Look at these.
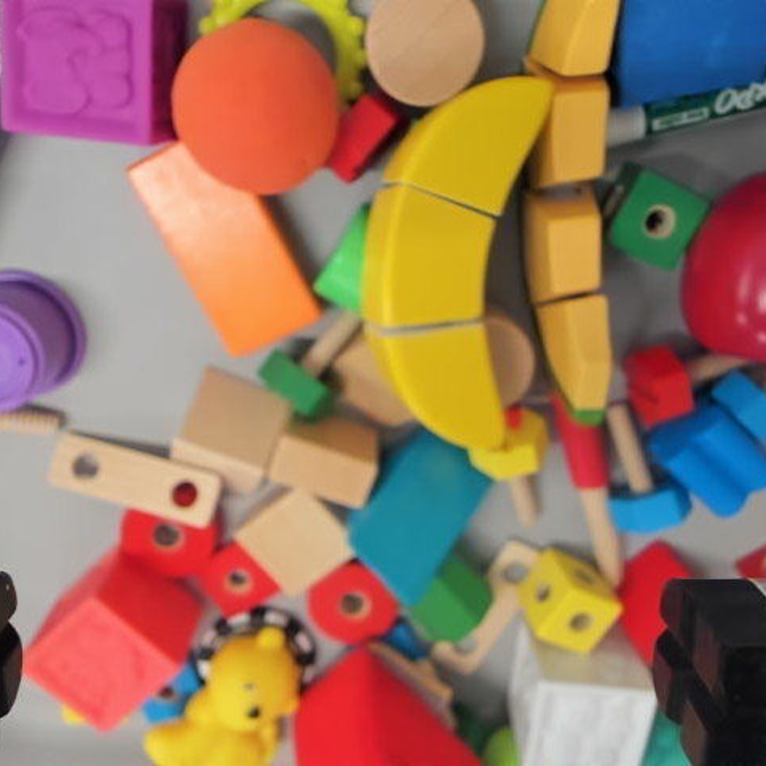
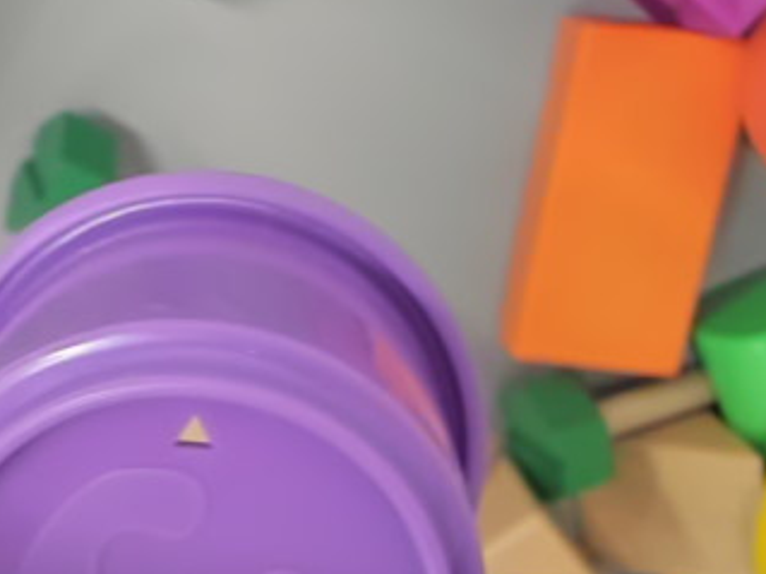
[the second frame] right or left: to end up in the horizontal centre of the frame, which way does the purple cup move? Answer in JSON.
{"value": "right"}
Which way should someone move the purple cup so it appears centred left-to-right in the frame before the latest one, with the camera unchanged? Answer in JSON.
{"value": "right"}
